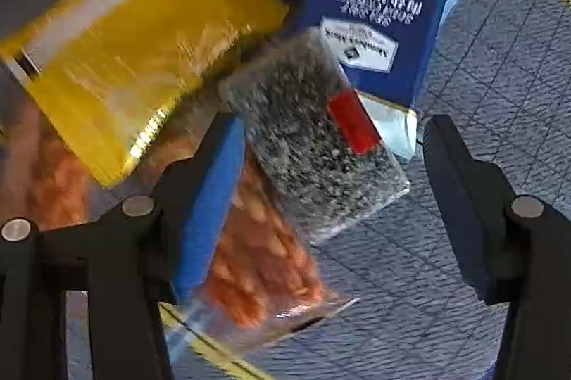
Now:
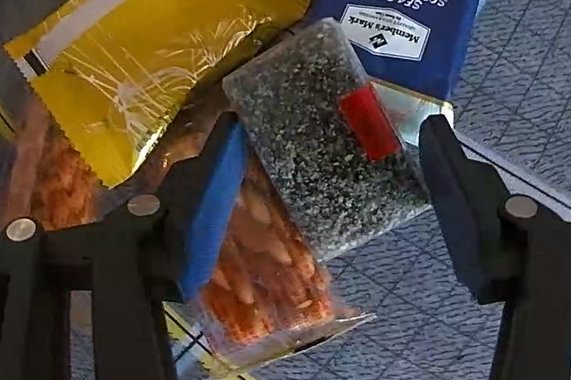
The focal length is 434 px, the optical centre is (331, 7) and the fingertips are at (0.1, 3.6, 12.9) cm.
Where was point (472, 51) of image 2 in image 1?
[433, 62]
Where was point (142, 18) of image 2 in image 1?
[131, 25]
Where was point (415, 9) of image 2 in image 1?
[385, 25]
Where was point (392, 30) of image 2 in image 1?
[364, 44]
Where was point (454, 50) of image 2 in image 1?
[419, 63]
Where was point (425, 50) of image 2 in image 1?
[393, 63]
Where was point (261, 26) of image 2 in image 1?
[243, 36]
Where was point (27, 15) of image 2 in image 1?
[13, 16]
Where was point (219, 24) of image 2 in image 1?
[204, 34]
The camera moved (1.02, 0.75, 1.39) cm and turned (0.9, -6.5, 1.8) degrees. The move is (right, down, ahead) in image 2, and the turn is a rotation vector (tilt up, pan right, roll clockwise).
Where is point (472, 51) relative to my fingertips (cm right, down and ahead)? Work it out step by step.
Match in image 1: (433, 62)
Lens distortion: too large to triangulate
Depth by eye ≈ 15.4 cm
Right of the camera ≈ 5.2 cm
Down from the camera ≈ 1.6 cm
From the fingertips = (right, down, depth) − fingertips = (5.2, 1.6, 15.4) − (0.1, 3.6, 12.9) = (5.1, -2.0, 2.5) cm
Between the fingers? no
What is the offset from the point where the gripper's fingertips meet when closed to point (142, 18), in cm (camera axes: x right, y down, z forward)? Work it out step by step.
Match in image 1: (131, 25)
Lens distortion: large, but it has little effect on this depth
Without the rotation = (131, 25) rotated by (-0.9, 6.5, -1.8) degrees = (189, 36)
Shift in x = 189 − 142 = 47 px
Pixels from centre = 189 − 331 = -142 px
Depth = (focal length × move right − pixels from centre × move ahead) ÷ shift = (434 × 1.02 − (-142) × 1.39) ÷ 47 = (442.68 − (-197.38)) ÷ 47 = 640.06 ÷ 47 = 13.6 cm
Right of the camera ≈ -6.3 cm
Down from the camera ≈ 0.4 cm
From the fingertips = (right, down, depth) − fingertips = (-6.3, 0.4, 13.6) − (0.1, 3.6, 12.9) = (-6.4, -3.2, 0.7) cm
Between the fingers? no
